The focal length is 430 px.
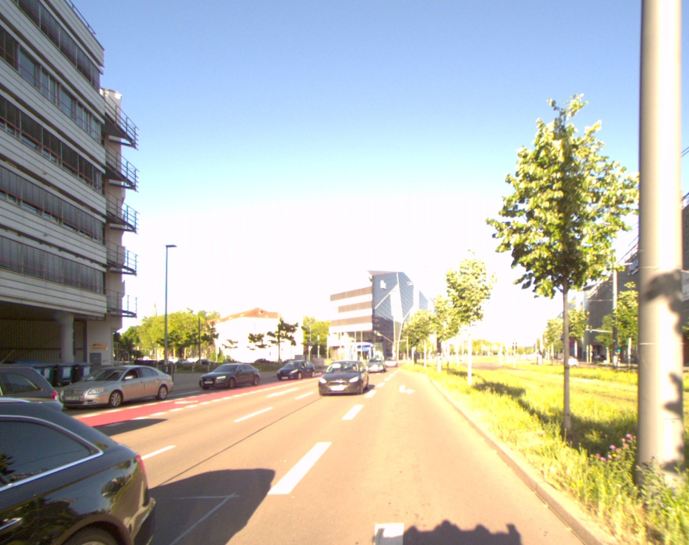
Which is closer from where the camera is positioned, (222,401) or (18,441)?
(18,441)

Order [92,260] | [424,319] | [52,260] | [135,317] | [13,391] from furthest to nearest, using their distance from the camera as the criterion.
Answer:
[424,319], [135,317], [92,260], [52,260], [13,391]

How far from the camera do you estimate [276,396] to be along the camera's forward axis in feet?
61.9

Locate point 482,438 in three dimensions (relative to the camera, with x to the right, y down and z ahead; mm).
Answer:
(2542, 2991, 7108)

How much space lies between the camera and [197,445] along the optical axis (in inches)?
338

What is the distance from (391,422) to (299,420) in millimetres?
2614

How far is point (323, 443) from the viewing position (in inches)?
320

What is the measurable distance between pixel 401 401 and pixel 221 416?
6.05m

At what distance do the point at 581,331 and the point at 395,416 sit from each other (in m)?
33.1

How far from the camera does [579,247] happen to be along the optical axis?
7822mm

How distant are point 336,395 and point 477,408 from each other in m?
8.40

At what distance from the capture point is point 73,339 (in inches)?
1097

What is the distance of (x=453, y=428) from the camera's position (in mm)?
8900

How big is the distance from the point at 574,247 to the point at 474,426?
13.7 feet

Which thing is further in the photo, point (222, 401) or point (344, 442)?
point (222, 401)

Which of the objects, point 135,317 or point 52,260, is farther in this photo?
point 135,317

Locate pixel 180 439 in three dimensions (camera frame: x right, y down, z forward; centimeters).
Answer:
(-351, 365, 938)

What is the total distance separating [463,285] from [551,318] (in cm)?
3595

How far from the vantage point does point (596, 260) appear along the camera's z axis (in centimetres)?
665

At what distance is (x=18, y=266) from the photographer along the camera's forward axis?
23.8 meters

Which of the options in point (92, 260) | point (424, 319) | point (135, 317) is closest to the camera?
point (92, 260)

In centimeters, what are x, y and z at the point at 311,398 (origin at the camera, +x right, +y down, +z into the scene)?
(-127, 520, 1735)

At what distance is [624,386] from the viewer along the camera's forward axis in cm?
1905
